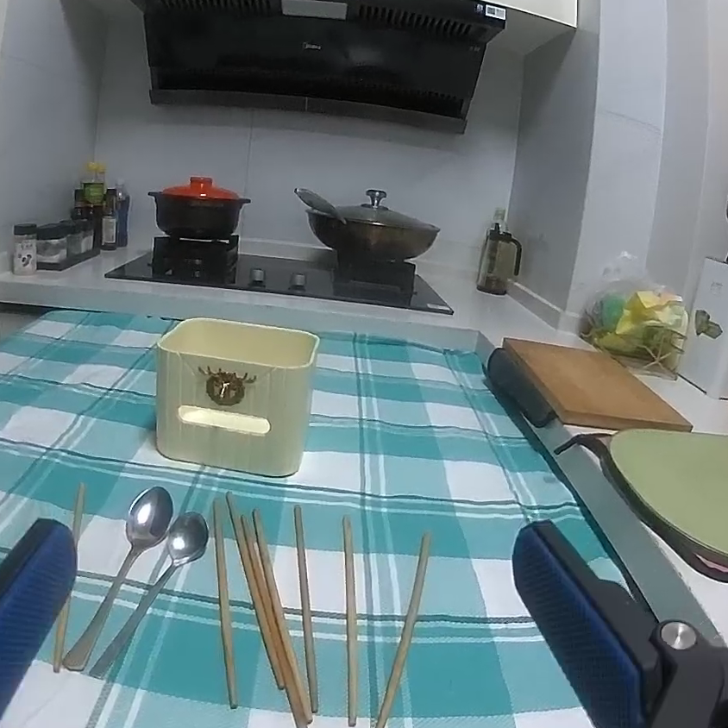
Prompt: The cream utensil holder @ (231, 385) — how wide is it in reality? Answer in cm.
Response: It's about 16.0 cm across.

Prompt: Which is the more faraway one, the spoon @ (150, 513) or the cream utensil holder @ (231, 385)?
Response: That would be the cream utensil holder.

